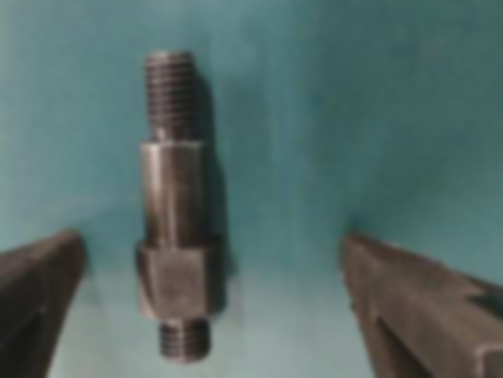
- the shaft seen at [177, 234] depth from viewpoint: 14.4cm
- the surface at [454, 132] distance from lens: 15.7cm
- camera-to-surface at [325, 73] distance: 15.3cm
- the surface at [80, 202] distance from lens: 15.6cm
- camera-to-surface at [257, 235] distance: 15.9cm
